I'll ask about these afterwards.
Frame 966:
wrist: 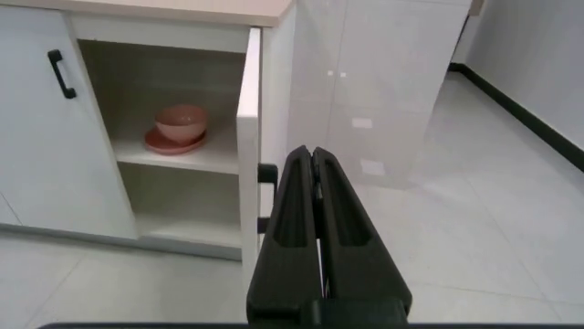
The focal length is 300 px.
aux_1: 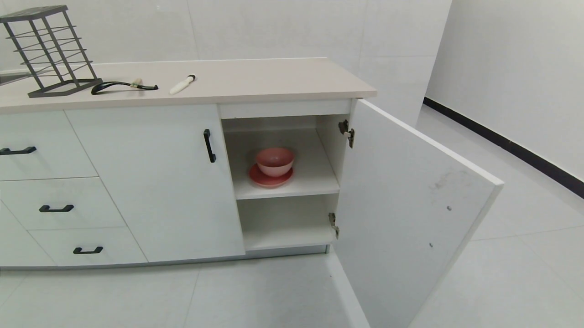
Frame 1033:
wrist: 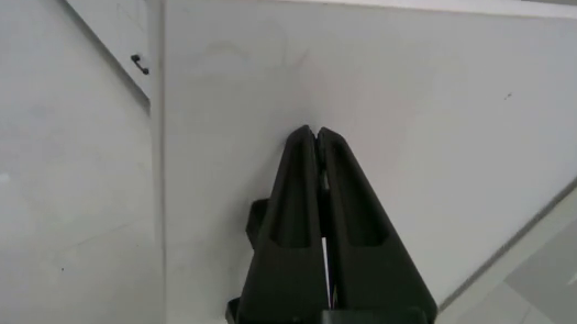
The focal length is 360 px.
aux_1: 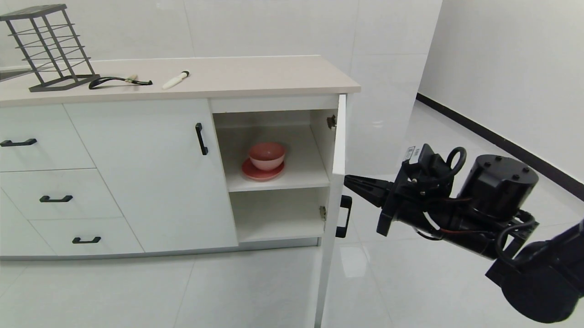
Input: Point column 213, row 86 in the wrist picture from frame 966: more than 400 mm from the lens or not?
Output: Yep
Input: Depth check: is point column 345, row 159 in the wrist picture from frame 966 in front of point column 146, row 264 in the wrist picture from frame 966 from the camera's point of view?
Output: Nope
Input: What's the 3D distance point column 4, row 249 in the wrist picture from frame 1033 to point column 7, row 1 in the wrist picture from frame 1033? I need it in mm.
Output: 1336 mm
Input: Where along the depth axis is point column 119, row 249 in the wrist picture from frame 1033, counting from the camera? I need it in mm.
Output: 803 mm
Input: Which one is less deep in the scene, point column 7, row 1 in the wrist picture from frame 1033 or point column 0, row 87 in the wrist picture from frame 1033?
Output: Point column 0, row 87 in the wrist picture from frame 1033
